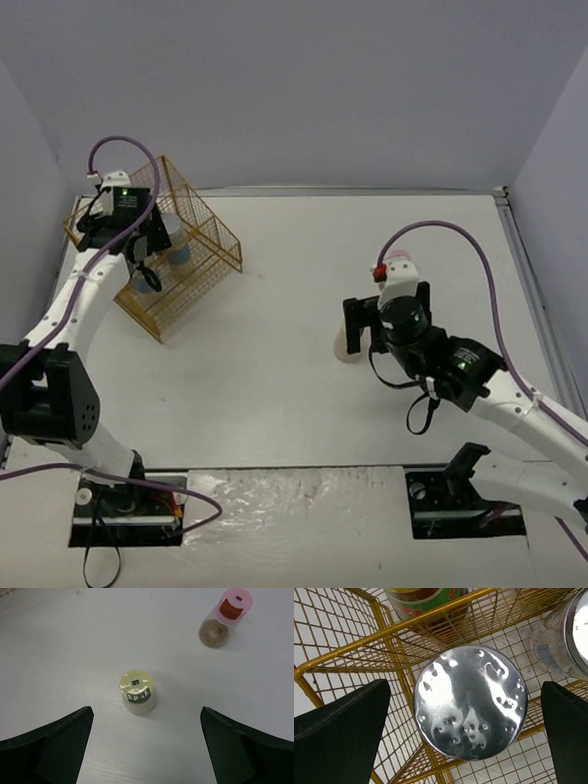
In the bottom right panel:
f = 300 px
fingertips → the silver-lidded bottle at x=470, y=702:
0.011m.
